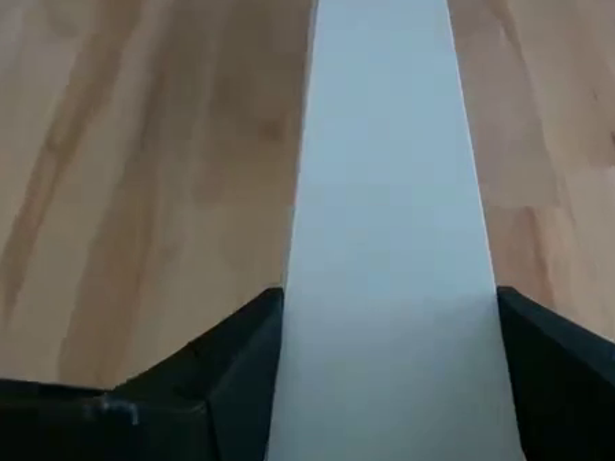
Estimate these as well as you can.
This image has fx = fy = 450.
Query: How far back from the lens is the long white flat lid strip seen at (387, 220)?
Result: 4.1 inches.
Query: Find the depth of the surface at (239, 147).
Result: 9.2 inches.
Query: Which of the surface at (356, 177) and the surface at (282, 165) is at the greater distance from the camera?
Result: The surface at (282, 165).
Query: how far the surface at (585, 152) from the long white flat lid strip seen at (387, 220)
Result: 6.1 inches.
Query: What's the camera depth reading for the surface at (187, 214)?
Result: 8.6 inches.
